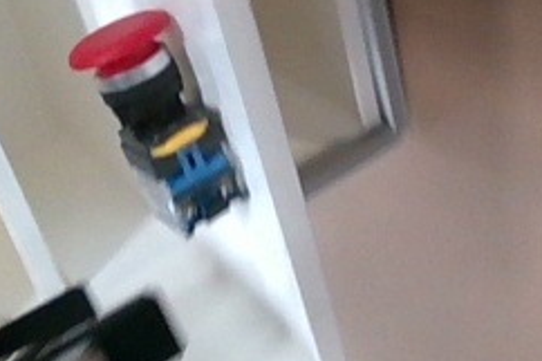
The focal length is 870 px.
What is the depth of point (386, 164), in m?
0.551
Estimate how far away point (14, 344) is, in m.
0.267
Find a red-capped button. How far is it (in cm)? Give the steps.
Pixel: (126, 41)
Endpoints: (70, 66), (170, 26)
Size in pixels = √((170 − 70)² + (66 − 26)²) = 108 px
Real size ≈ 3.8 cm
Distance from the camera = focal length × real size / size in pixels = 870 × 3.8 / 108 = 30.6 cm
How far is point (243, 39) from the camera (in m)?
0.293
